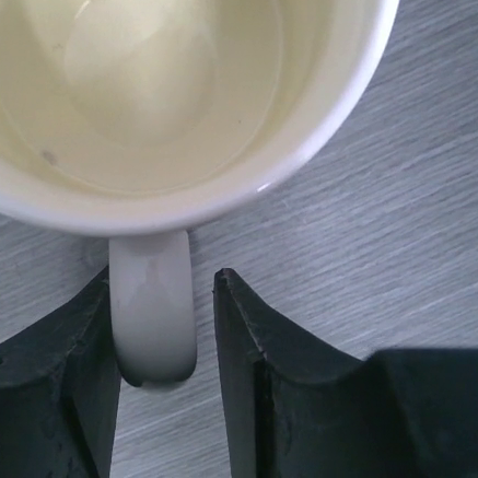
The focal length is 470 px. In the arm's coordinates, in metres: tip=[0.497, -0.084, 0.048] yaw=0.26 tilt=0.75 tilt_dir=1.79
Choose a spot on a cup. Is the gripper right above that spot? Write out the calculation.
Cup: pixel (199, 54)
Spot straight below the gripper: (169, 278)
Error right in the image ≈ 0.011 m
Error up in the image ≈ 0.072 m
Image right, in the arm's axes = (cos(yaw), sin(yaw)) = (cos(0.26), sin(0.26)) = (0.966, 0.257)
Image up, in the arm's axes = (-sin(yaw), cos(yaw)) = (-0.257, 0.966)
Move = error right · image right + error up · image up = 0.011 · (0.966, 0.257) + 0.072 · (-0.257, 0.966) = (-0.008, 0.072) m
Target = tip + move = (0.497, -0.084) + (-0.008, 0.072) = (0.489, -0.012) m
Length of the move = √((-0.008)² + 0.072²) = 0.072 m
Lined up (within 0.02 m)? 0.072 ≥ 0.02, so no
